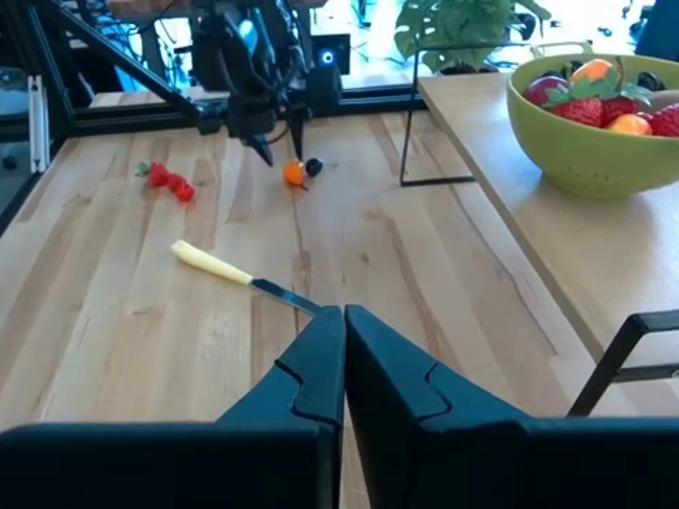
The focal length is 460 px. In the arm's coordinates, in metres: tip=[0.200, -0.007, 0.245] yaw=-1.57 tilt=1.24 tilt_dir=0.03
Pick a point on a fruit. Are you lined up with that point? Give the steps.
Fruit: at (628, 125)
Where the gripper would land if it went straight down: below the image
Gap right in the image ≈ 0.184 m
Gap up in the image ≈ 0.194 m
Image right, in the arm's axes = (cos(yaw), sin(yaw)) = (cos(-1.57), sin(-1.57)) = (0.001, -1.000)
Image up, in the arm's axes = (-sin(yaw), cos(yaw)) = (1.000, 0.001)
Move = gap right * image right + gap up * image up = 0.184 * (0.001, -1.000) + 0.194 * (1.000, 0.001) = (0.194, -0.184) m
Goal = tip + move = (0.200, -0.007) + (0.194, -0.184) = (0.394, -0.191) m
Distance to move = sqrt(0.194^2 + (-0.184)^2) = 0.267 m
Lined up (within 0.02 m)? 0.267 >= 0.02, so no
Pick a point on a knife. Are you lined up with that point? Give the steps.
Knife: at (198, 259)
Where the gripper would land if it went straight down: below the image
Gap right in the image ≈ -0.151 m
Gap up in the image ≈ 0.316 m
Image right, in the arm's axes = (cos(yaw), sin(yaw)) = (cos(-1.57), sin(-1.57)) = (0.001, -1.000)
Image up, in the arm's axes = (-sin(yaw), cos(yaw)) = (1.000, 0.001)
Move = gap right * image right + gap up * image up = -0.151 * (0.001, -1.000) + 0.316 * (1.000, 0.001) = (0.316, 0.151) m
Goal = tip + move = (0.200, -0.007) + (0.316, 0.151) = (0.516, 0.144) m
Distance to move = sqrt(0.316^2 + 0.151^2) = 0.350 m
Lined up (within 0.02 m)? 0.350 >= 0.02, so no
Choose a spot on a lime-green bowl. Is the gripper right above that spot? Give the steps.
Lime-green bowl: at (600, 163)
Where the gripper would land if it went straight down: below the image
Gap right in the image ≈ 0.172 m
Gap up in the image ≈ 0.189 m
Image right, in the arm's axes = (cos(yaw), sin(yaw)) = (cos(-1.57), sin(-1.57)) = (0.001, -1.000)
Image up, in the arm's axes = (-sin(yaw), cos(yaw)) = (1.000, 0.001)
Move = gap right * image right + gap up * image up = 0.172 * (0.001, -1.000) + 0.189 * (1.000, 0.001) = (0.189, -0.172) m
Goal = tip + move = (0.200, -0.007) + (0.189, -0.172) = (0.389, -0.179) m
Distance to move = sqrt(0.189^2 + (-0.172)^2) = 0.256 m
Lined up (within 0.02 m)? 0.256 >= 0.02, so no
